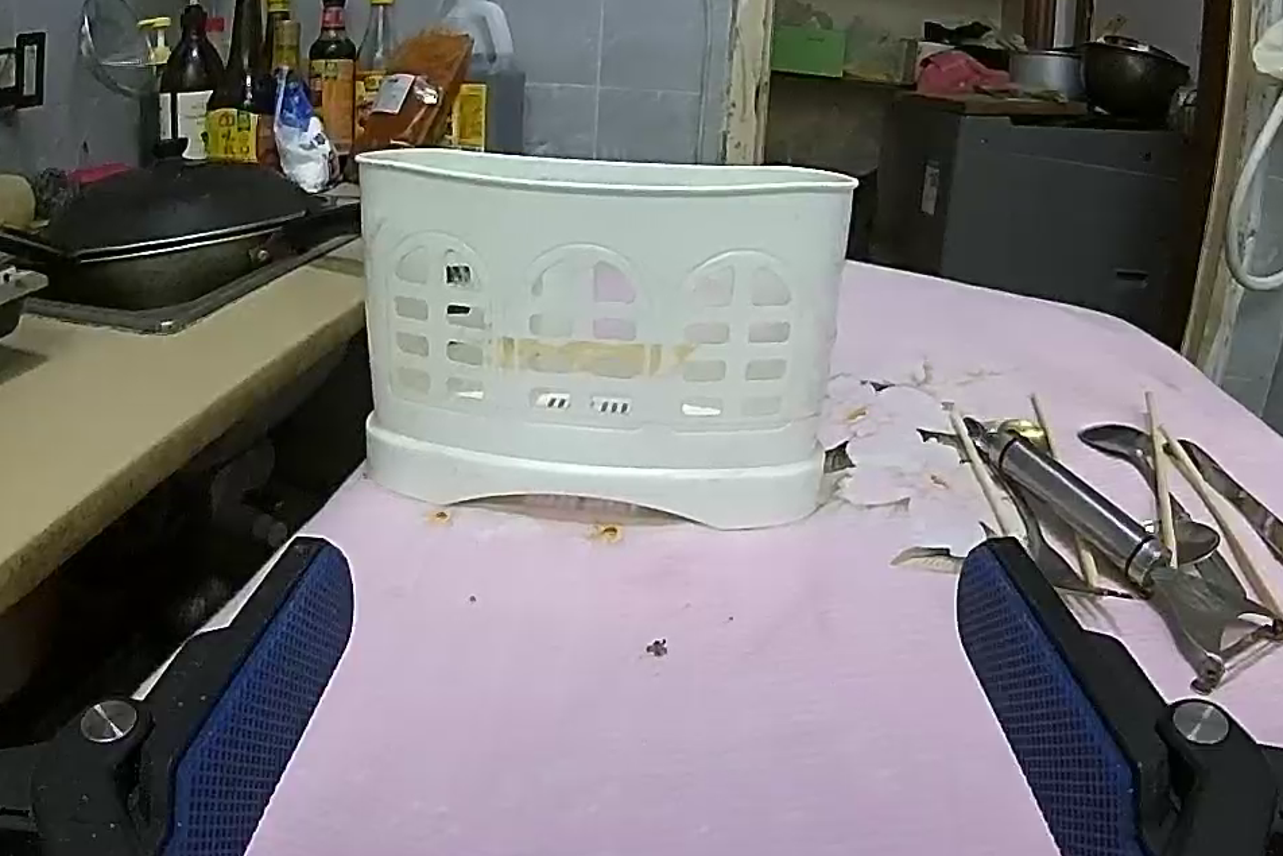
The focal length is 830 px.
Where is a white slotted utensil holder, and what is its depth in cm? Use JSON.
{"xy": [601, 337], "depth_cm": 28.6}
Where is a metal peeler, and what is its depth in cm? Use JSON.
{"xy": [1113, 519], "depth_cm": 28.5}
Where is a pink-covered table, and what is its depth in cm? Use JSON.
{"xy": [642, 762], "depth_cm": 18.8}
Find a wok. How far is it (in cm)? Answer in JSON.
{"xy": [170, 236], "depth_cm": 55.7}
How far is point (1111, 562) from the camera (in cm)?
28.1
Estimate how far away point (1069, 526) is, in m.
0.307
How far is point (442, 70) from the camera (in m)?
0.905
